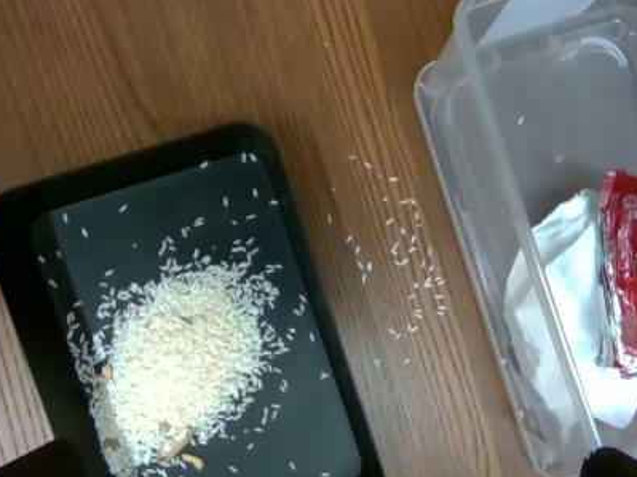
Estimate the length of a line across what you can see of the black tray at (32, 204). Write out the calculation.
Physical size: about 19.2 cm
Edges: (44, 404), (328, 311)
Size in the image = sqrt((328 - 44)^2 + (404 - 311)^2) = 299 px
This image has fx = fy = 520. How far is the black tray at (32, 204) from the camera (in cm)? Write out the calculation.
Depth = focal length * physical size / size in the image = 520 * 19.2 / 299 = 33.4 cm
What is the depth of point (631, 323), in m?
0.332
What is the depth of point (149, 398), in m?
0.355
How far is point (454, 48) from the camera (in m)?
0.319
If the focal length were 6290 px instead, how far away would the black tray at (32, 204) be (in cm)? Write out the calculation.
Depth = focal length * physical size / size in the image = 6290 * 19.2 / 299 = 403.9 cm
